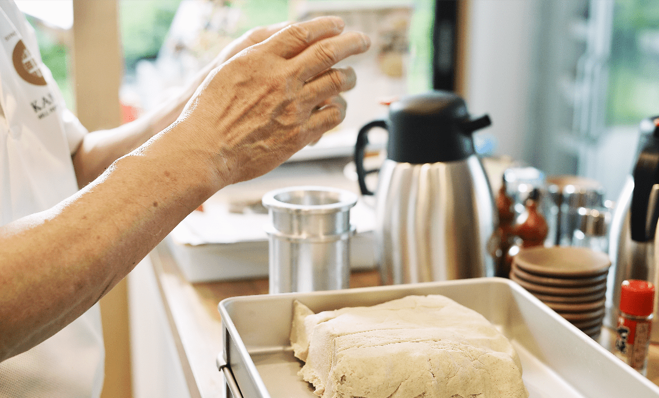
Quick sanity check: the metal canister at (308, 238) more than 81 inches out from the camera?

no

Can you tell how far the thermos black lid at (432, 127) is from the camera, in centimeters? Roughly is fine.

109 centimeters

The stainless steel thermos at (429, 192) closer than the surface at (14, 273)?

no

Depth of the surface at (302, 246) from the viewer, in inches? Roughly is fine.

42 inches

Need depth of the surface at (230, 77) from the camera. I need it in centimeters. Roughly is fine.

90 centimeters

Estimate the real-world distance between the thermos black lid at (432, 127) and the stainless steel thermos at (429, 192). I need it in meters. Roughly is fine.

0.08 meters

